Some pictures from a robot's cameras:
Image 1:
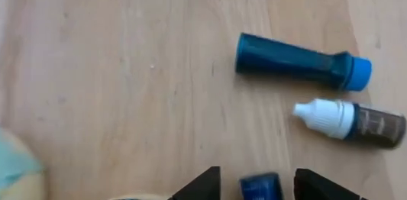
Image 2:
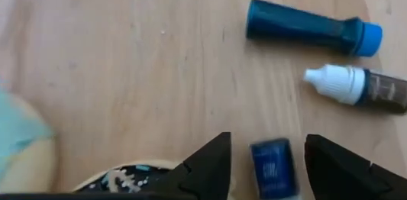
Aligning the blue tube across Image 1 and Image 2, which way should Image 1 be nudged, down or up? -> up
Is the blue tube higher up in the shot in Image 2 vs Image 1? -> yes
